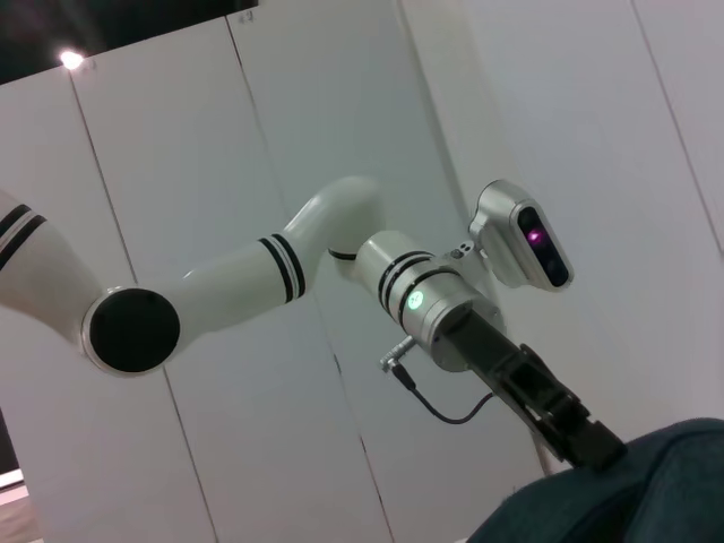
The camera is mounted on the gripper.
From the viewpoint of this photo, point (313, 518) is 4.6 ft away.
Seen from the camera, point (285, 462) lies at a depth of 4.6 ft.
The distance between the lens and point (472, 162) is 4.1 ft.
